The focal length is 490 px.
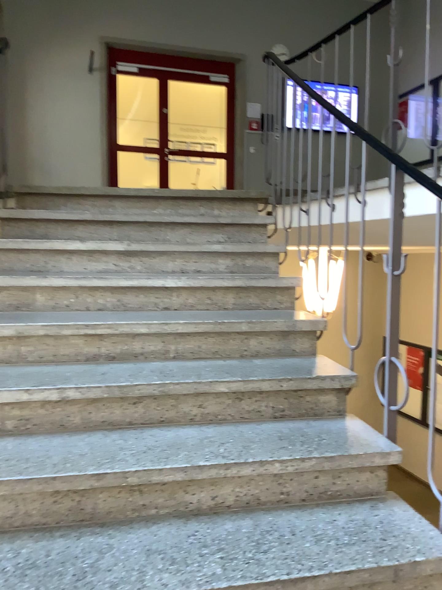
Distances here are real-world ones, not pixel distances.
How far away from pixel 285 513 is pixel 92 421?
2.31ft

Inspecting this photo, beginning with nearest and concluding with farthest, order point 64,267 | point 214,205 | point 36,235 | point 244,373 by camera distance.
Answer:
point 244,373 < point 64,267 < point 36,235 < point 214,205

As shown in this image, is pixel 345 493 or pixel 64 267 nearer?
pixel 345 493

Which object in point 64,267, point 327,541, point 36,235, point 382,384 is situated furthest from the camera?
point 36,235

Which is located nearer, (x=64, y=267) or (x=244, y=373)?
(x=244, y=373)

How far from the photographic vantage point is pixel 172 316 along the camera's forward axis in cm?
212

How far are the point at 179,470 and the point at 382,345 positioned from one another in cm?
82

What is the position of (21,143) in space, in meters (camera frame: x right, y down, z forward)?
(-1.41, -1.03, 3.48)

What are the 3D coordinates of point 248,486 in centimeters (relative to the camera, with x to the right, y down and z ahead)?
(9, 60, 150)

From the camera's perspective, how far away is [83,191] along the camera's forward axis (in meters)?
3.20

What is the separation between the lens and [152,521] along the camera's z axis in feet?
4.69

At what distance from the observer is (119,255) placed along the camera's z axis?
253 cm

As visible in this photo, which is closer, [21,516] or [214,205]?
[21,516]

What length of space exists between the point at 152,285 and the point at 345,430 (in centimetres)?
111

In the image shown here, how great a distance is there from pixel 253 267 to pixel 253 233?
0.35m

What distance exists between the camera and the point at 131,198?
3.11 m

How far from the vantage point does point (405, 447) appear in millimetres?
1622

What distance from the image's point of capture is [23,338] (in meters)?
1.92

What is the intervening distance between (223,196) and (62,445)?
209 cm

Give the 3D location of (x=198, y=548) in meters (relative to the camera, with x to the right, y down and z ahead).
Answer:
(-0.06, 0.67, 1.27)

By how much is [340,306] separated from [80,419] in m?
1.10

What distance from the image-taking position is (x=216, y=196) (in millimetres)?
3217

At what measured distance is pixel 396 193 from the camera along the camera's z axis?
65.9 inches
